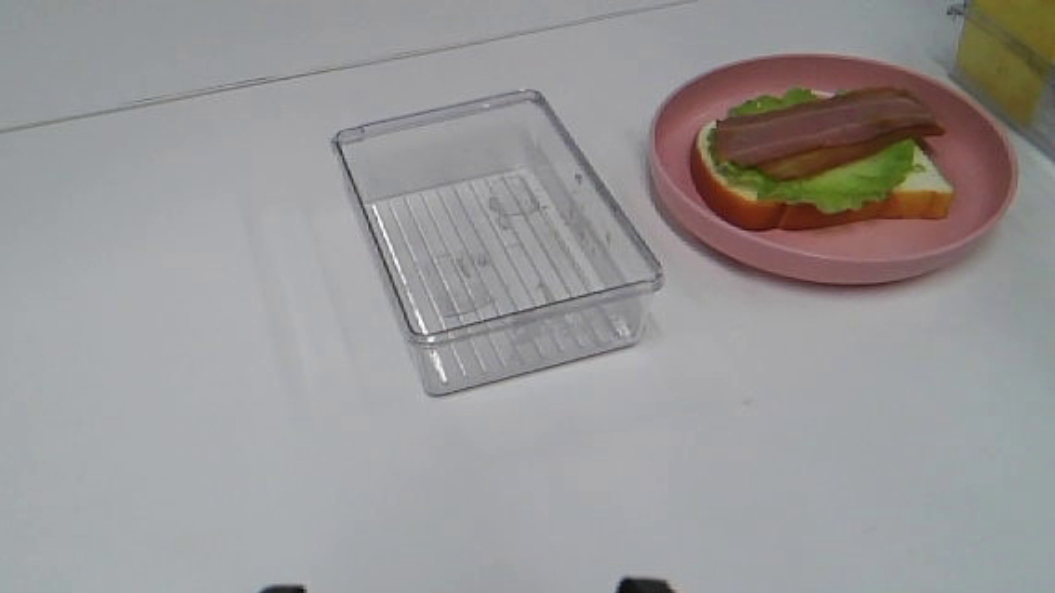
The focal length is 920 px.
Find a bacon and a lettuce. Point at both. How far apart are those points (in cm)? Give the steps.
Bacon: pixel (801, 140), depth ~ 54.6 cm
Lettuce: pixel (862, 181), depth ~ 53.4 cm
Gap across the image ~ 4.1 cm
Depth gap = 54.6 - 53.4 = 1.2 cm
Total distance = sqrt(gap across the image**2 + depth gap**2) = sqrt(4.1**2 + 1.2**2) = 4.3 cm
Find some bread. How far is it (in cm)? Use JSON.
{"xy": [925, 196], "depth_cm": 53.1}
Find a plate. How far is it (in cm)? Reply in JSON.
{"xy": [866, 251], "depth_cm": 52.6}
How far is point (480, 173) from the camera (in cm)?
59.9
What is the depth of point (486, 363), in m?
0.473
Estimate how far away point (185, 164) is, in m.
0.623
